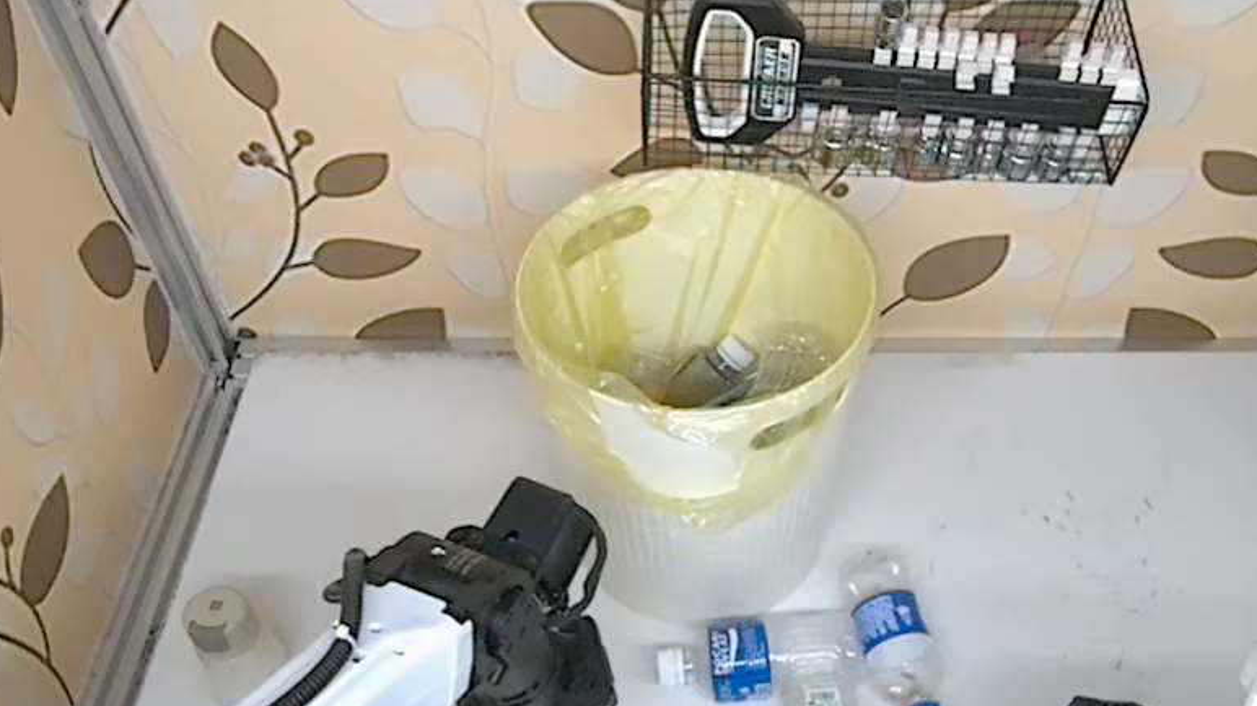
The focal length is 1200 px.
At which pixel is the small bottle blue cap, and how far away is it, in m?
(893, 631), 0.955 m
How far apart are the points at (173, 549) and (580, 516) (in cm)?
56.2
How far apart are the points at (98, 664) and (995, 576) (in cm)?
79.2
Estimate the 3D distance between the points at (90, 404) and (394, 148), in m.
0.348
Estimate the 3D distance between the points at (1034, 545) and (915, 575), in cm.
13.4
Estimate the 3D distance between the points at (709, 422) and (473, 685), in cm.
24.8
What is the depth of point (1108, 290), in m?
1.209
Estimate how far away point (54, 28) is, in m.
0.961
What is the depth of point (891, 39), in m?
0.822
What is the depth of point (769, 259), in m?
0.978
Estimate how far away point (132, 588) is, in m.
1.105
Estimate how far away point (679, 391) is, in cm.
103.6
